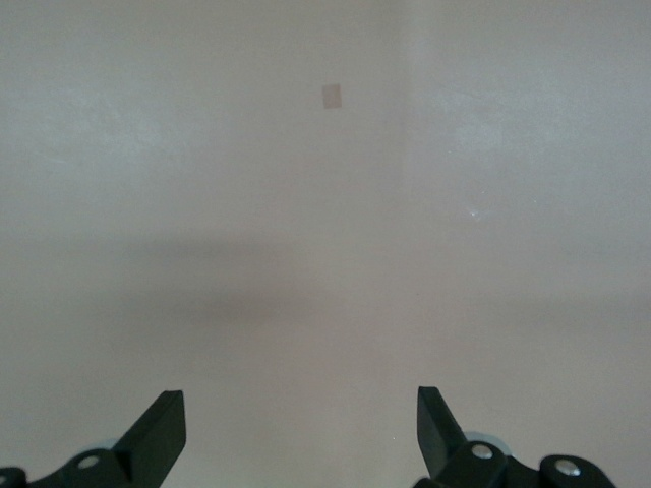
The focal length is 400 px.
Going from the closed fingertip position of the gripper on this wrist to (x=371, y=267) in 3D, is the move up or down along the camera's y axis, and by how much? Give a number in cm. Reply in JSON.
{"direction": "up", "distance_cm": 3.5}

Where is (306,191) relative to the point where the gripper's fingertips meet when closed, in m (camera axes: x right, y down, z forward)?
(-0.020, -0.140, 0.379)

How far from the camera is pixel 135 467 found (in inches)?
4.50

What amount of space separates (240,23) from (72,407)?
630 millimetres

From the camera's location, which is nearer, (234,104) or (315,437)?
(234,104)

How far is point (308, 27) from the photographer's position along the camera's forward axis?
50.4 centimetres

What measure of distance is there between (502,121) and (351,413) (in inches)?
18.49

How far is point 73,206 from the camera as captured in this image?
0.563m

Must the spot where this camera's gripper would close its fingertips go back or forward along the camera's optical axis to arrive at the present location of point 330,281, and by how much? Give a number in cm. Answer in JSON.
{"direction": "forward", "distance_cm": 40.0}

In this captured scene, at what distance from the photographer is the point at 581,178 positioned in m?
0.521

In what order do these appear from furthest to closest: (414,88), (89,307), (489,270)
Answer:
(89,307)
(489,270)
(414,88)

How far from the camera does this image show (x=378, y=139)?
52.5 cm

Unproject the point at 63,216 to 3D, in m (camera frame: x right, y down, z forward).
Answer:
(-0.384, -0.047, 0.567)

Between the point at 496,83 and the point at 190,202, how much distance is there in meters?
0.440

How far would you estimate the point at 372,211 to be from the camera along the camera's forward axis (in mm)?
543

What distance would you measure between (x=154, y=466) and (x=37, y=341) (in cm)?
62.8

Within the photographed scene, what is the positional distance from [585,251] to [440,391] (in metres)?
0.285

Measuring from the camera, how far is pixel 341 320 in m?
0.575

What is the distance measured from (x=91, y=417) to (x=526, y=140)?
2.526 feet

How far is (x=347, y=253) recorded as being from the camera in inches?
21.89

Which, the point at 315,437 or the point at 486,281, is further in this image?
the point at 315,437

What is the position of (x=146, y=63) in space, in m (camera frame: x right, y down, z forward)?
(-0.243, -0.247, 0.522)

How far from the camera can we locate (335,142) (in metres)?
0.529

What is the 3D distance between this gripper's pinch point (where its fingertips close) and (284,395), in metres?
0.471

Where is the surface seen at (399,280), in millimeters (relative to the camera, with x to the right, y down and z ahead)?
(100, 45, 559)

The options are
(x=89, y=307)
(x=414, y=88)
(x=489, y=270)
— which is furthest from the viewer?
(x=89, y=307)

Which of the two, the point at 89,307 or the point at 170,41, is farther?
the point at 89,307
